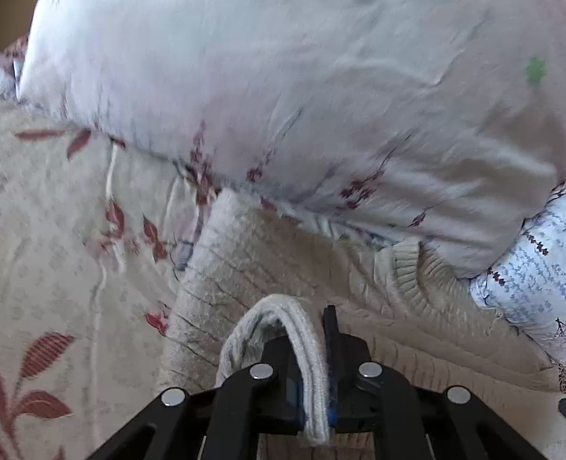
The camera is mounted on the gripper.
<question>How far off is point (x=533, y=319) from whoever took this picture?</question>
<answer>256 millimeters, roughly.</answer>
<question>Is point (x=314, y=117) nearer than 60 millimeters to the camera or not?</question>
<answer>No</answer>
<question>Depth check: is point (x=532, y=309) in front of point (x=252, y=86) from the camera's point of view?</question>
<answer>No</answer>
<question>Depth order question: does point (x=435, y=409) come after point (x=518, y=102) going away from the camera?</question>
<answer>No</answer>
